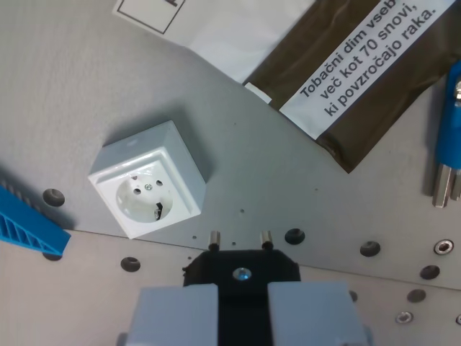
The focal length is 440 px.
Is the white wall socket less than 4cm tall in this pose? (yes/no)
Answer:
no
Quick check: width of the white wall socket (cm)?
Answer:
about 7.6cm
